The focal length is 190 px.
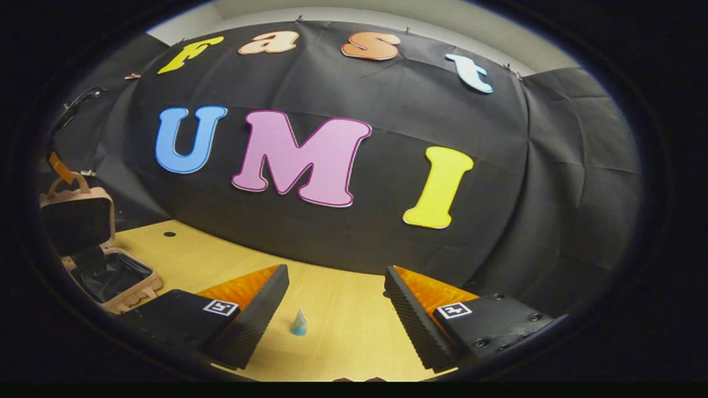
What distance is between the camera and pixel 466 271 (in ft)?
2.225

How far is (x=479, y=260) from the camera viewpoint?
66.6 cm

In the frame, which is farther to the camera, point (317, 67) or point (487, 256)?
point (487, 256)

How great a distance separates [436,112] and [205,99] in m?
0.816

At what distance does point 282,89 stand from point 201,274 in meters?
0.737

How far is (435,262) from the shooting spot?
0.659 metres

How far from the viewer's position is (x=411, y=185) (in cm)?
57.8

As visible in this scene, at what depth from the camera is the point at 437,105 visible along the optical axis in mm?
516

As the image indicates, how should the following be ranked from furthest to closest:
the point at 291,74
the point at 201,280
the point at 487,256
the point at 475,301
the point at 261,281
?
the point at 487,256, the point at 291,74, the point at 201,280, the point at 261,281, the point at 475,301

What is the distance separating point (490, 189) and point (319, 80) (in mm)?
742

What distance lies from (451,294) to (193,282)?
24.52 inches

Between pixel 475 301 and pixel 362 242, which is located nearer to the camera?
pixel 475 301

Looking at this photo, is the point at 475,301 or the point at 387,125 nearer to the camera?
the point at 475,301

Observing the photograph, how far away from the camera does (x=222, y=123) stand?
503 millimetres

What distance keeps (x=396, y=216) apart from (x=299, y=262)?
1.314ft

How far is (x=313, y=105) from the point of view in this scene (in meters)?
0.513

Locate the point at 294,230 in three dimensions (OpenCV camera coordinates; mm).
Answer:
(-199, 120, 619)

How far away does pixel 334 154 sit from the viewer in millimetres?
548

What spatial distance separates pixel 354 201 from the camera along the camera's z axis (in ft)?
1.936

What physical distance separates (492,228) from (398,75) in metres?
0.743

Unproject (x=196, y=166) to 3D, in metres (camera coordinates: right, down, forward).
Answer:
(-0.559, -0.138, 0.498)

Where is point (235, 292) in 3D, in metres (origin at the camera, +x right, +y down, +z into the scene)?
(-0.068, 0.063, 0.082)

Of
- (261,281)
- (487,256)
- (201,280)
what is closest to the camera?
(261,281)
